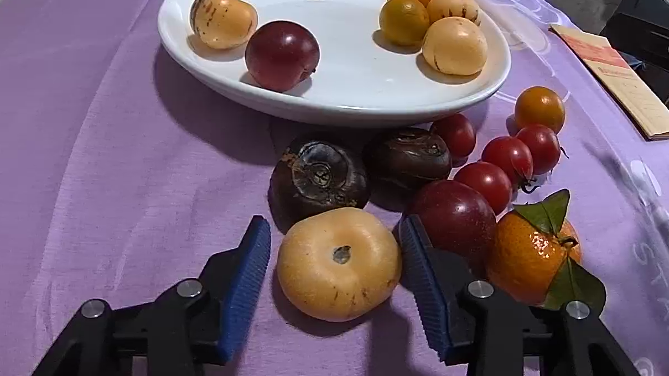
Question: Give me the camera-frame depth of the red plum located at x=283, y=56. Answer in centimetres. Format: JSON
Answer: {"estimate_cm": 17.5}

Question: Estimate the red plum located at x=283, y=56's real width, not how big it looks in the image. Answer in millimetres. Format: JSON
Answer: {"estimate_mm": 41}

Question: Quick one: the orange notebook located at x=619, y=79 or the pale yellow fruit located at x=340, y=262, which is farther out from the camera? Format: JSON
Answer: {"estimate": "orange notebook"}

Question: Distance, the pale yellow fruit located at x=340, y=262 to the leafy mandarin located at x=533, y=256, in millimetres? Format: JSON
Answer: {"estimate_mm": 78}

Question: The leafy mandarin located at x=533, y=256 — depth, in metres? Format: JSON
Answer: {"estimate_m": 0.114}

